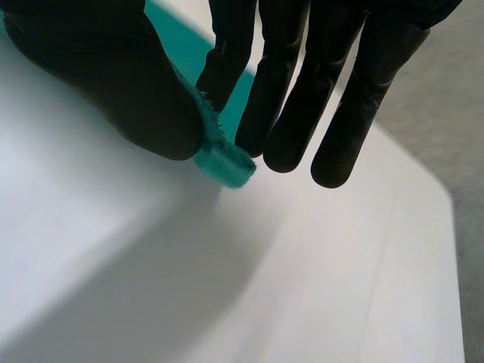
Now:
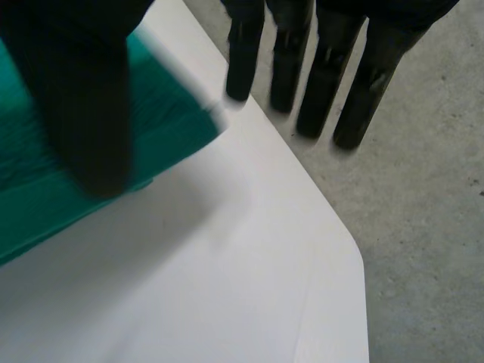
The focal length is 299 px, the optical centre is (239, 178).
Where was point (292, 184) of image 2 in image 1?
[371, 143]
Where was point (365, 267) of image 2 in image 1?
[457, 205]
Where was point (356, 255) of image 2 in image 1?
[443, 194]
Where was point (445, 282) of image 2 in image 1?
out of view
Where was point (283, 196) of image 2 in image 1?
[364, 152]
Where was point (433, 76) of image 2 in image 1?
out of view
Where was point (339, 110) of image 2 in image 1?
[405, 72]
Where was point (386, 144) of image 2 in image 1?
[455, 92]
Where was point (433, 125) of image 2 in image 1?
out of view
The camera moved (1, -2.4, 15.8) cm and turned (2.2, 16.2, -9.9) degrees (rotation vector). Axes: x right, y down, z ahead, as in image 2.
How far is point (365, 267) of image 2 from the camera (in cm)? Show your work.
Same point in image 1: (457, 205)
Lens distortion: small
Without the rotation = (457, 205) rotated by (-2.2, -16.2, 9.9) degrees = (341, 238)
Shift in y = 238 - 267 = -29 px
Pixels from centre = 238 - 178 = 60 px
Depth = (focal length · move down - pixels from centre · move ahead) / shift = (299 · (-2.4) - 60 · 15.8) / (-29) = (-717.6 - 948) / (-29) = -1665.6 / (-29) = 57.4 cm
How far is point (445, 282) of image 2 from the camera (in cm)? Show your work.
Same point in image 1: out of view, so can't triangulate
Estimated depth ≈ 52.7 cm
